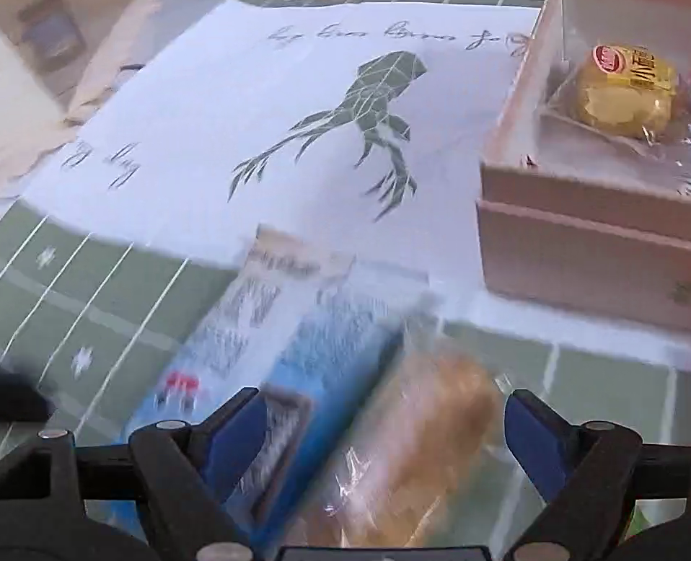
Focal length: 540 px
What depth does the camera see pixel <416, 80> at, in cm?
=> 33.1 cm, roughly.
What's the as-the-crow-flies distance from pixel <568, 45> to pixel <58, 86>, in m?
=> Estimated: 0.570 m.
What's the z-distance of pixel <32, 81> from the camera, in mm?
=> Looks like 424 mm.
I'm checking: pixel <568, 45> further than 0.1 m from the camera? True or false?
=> True
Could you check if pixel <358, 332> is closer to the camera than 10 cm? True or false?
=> False
